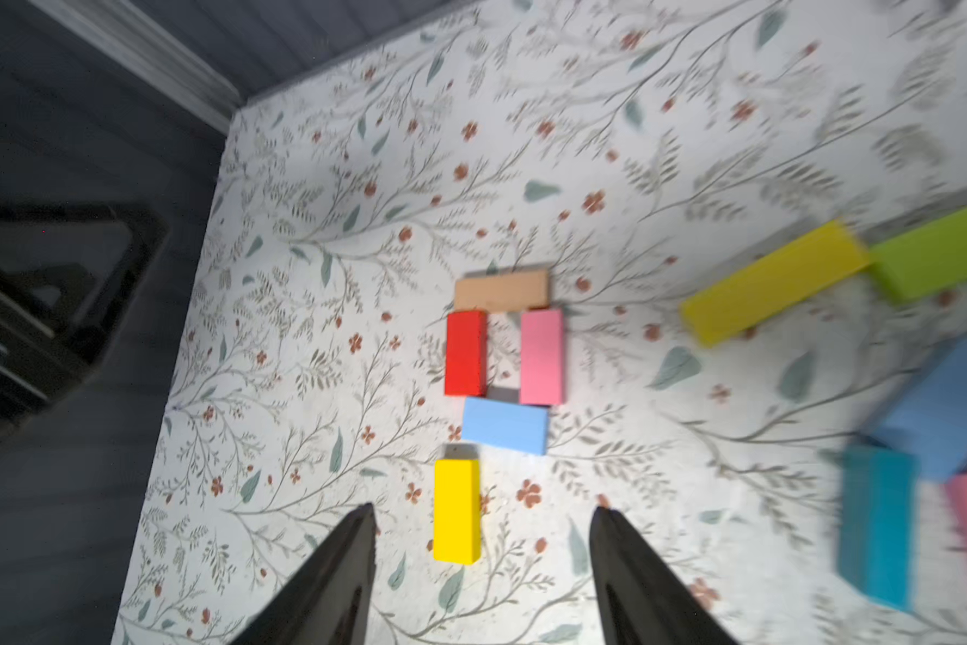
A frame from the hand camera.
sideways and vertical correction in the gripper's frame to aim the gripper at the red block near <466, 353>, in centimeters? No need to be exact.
left by 2 cm, then down by 6 cm
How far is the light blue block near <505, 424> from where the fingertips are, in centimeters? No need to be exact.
16 cm
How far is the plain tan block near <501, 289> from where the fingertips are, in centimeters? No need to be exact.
20 cm
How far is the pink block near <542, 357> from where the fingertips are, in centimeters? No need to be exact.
16 cm
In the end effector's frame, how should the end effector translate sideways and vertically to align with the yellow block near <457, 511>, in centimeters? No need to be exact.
left by 2 cm, then down by 13 cm
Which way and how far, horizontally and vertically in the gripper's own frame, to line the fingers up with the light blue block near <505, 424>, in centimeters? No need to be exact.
right by 1 cm, then down by 8 cm
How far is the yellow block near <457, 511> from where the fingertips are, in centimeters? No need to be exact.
17 cm
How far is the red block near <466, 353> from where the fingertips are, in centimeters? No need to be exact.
19 cm
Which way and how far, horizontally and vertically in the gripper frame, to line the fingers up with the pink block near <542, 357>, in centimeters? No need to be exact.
right by 4 cm, then down by 5 cm
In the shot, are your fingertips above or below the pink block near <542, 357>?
below
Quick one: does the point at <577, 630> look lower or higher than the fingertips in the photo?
lower
